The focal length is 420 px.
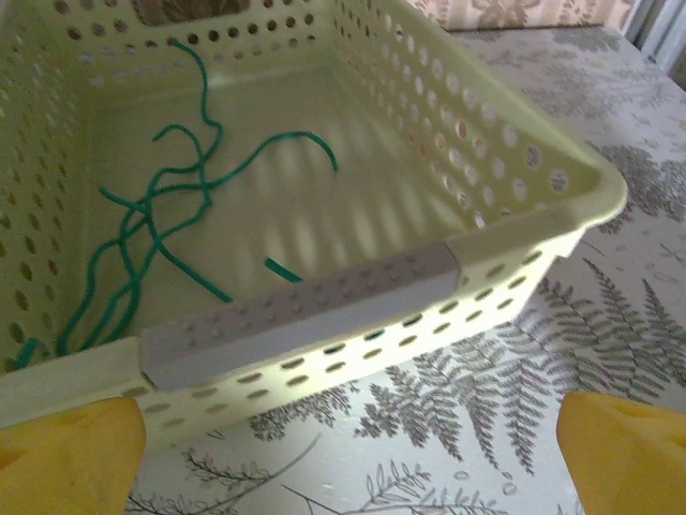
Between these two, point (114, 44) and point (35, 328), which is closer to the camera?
point (35, 328)

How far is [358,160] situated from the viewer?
26.4 cm

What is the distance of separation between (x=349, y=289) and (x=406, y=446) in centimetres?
8.7

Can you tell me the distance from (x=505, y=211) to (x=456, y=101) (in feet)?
0.19

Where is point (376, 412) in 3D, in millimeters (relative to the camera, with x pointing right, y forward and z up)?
(12, 166, -62)

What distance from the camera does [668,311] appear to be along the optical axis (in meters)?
0.19

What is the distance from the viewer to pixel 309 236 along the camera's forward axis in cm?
22.3

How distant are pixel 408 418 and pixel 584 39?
387mm

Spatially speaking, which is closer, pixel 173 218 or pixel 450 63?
pixel 450 63

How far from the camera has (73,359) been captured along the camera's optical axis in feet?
0.30

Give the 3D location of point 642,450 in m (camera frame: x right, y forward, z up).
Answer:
(0.049, 0.068, -0.032)

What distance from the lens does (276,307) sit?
0.10 metres

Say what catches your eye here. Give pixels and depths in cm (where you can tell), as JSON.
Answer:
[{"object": "yellow-green basket", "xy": [300, 309], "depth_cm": 9.9}, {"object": "green cable", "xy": [150, 204]}]

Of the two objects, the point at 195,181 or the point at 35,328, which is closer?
the point at 35,328

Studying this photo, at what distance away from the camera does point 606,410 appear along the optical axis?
0.08m

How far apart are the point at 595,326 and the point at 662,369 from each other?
3.0 centimetres

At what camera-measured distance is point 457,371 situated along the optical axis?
0.18 m

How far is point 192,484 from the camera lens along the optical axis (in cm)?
15.1
